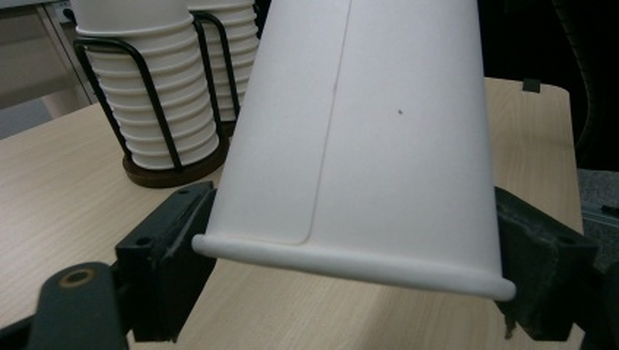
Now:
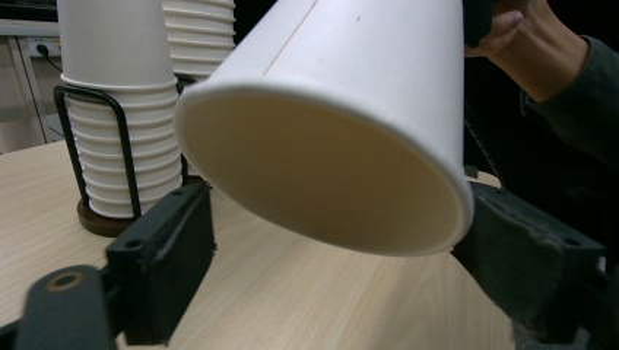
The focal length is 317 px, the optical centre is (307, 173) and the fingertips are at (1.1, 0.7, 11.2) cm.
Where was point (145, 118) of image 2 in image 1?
[166, 64]
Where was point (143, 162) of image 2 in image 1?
[174, 111]
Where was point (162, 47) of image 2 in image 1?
out of view
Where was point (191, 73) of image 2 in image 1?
[208, 8]
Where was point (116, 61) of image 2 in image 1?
[125, 3]
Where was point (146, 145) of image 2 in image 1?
[173, 92]
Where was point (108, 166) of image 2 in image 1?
[141, 119]
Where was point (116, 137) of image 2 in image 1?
[141, 88]
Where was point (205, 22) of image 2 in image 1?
out of view
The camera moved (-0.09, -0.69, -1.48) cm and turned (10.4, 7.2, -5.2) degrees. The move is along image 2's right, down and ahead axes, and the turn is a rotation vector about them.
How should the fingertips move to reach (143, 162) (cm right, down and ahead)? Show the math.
Same point in image 1: (174, 111)
Lens distortion: small
Without the rotation = (174, 111) rotated by (-10.4, -7.2, 5.2) degrees = (132, 153)
Disparity in x = 132 − 143 = -11 px
Pixels from centre = 132 − 307 = -175 px
Depth = (focal length × move right − pixels from centre × move ahead) / disparity = (317 × (-0.09) − (-175) × (-1.48)) / (-11) = (-28.53 − 259) / (-11) = -287.53 / (-11) = 26.1 cm
Right of the camera = (x − centre x) × depth / focal length = (143 − 307) × 26.1 / 317 = -13.5 cm
Down from the camera = (y − centre y) × depth / focal length = (162 − 173) × 26.1 / 317 = -0.9 cm
Offset = (right, down, depth) − fingertips = (-13.5, -0.9, 26.1) − (1.1, 0.7, 11.2) = (-14.6, -1.6, 14.9) cm
Would closing now pinch that exact spot? no
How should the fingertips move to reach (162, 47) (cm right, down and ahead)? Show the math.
Same point in image 1: out of view, so can't triangulate
Estimated depth ≈ 24.4 cm
Right of the camera ≈ -11.3 cm
Down from the camera ≈ -9.8 cm
Offset = (right, down, depth) − fingertips = (-11.3, -9.8, 24.4) − (1.1, 0.7, 11.2) = (-12.4, -10.5, 13.2) cm
Would closing now pinch that exact spot? no
